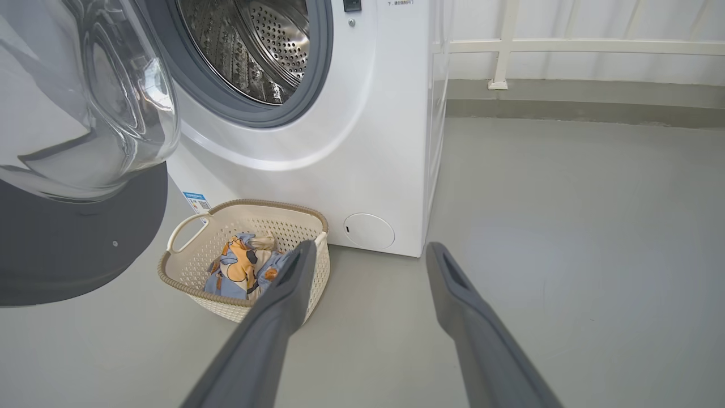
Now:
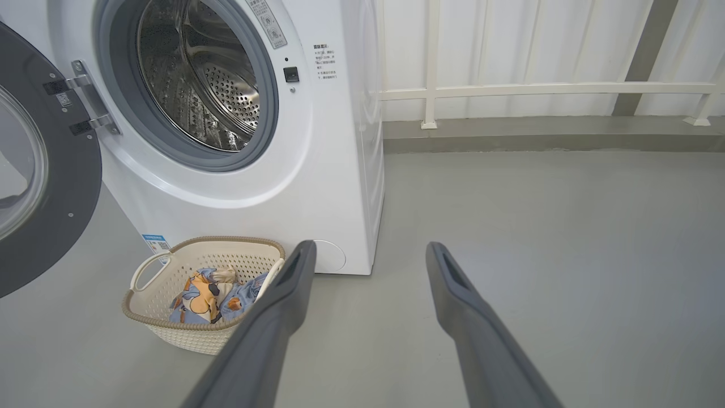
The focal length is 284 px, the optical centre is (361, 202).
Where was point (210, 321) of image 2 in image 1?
[247, 290]
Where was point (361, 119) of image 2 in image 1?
[435, 66]
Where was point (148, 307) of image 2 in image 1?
[185, 270]
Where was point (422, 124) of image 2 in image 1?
[490, 84]
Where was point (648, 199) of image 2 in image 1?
out of view
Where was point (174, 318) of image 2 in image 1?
[210, 284]
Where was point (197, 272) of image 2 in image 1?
[235, 236]
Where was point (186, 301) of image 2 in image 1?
[223, 267]
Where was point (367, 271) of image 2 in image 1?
[417, 252]
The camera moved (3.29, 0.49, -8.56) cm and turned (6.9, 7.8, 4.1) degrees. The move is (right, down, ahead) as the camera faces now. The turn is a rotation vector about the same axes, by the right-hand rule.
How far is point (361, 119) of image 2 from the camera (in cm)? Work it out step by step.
Match in image 1: (435, 66)
Lens distortion: small
Without the rotation = (435, 66) rotated by (-6.9, -7.8, -4.1) degrees = (384, 105)
Disparity in x = 384 - 361 = 23 px
Pixels from centre = 384 - 361 = 23 px
Depth = (focal length × move right - pixels from centre × move ahead) / disparity = (284 × 3.29 - 23 × (-8.56)) / 23 = (934.36 - (-196.88)) / 23 = 1131.24 / 23 = 49.2 cm
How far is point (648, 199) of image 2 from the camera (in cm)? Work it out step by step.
Match in image 1: out of view, so can't triangulate
Estimated depth ≈ 79.7 cm
